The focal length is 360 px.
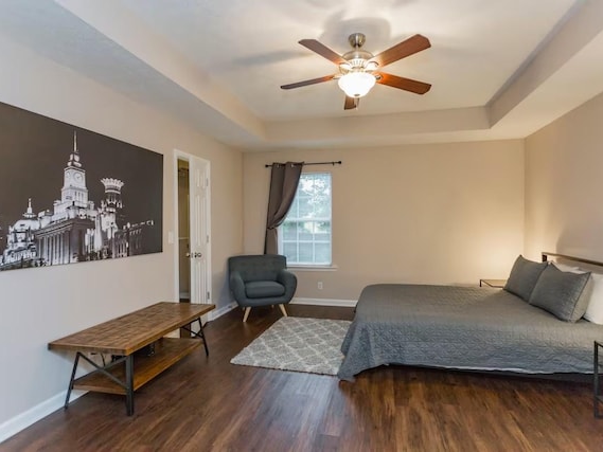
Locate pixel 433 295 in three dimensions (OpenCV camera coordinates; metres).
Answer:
(1.34, 0.71, 3.56)

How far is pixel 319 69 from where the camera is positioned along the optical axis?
3.25 metres

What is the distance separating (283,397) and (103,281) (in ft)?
5.66

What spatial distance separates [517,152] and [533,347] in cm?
312

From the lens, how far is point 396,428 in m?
2.23

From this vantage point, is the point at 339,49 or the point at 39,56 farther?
the point at 339,49

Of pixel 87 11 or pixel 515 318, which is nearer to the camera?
pixel 87 11

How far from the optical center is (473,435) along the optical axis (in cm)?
213

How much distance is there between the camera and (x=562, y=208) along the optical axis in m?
3.70

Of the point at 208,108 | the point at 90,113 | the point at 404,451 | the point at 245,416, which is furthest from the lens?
the point at 208,108

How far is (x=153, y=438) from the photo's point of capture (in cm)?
219

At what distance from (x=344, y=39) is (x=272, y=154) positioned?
9.93ft

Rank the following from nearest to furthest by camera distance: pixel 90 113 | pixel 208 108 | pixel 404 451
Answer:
1. pixel 404 451
2. pixel 90 113
3. pixel 208 108

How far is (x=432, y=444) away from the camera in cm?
206

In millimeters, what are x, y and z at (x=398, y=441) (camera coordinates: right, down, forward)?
(577, 1276, 2084)

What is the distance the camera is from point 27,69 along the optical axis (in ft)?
7.77

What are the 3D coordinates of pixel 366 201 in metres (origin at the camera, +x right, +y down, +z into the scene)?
(0.97, -0.37, 5.31)

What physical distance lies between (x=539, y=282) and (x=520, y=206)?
1.96 m

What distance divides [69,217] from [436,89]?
11.7 feet

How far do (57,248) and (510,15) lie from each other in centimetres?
350

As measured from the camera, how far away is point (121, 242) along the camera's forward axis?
10.4 feet

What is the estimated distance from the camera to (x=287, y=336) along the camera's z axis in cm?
397
